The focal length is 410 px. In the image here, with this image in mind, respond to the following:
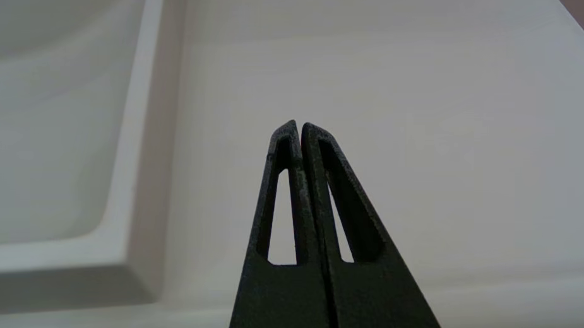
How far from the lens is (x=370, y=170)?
0.30 m

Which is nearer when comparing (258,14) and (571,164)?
(571,164)

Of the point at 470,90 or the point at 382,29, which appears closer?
the point at 470,90

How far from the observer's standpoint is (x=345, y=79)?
347mm

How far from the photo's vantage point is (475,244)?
26.7 cm

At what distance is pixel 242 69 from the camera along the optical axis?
351 mm

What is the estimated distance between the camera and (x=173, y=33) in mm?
342

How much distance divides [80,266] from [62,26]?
0.32 meters

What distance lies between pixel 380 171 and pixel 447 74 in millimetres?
121

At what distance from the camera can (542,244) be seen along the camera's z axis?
26.8 centimetres

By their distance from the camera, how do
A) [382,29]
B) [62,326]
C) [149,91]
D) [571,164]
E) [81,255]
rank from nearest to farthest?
[81,255]
[62,326]
[149,91]
[571,164]
[382,29]

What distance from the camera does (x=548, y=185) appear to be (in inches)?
11.52

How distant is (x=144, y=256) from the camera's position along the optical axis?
0.23 m

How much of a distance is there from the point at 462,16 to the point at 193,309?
1.175 ft

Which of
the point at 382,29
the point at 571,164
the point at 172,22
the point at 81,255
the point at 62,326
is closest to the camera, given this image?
the point at 81,255

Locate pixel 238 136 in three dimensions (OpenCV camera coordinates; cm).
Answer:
(-4.2, -2.1, 31.2)

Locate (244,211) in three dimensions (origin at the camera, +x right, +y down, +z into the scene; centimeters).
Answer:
(-3.3, 3.3, 27.7)

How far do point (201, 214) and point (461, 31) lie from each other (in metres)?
0.29

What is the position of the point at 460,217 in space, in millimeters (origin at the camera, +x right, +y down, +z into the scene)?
(113, 36, 278)

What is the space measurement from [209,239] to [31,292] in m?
0.10

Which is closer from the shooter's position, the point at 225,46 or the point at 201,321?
the point at 201,321

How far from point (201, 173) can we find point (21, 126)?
0.21 meters

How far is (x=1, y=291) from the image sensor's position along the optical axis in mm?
212
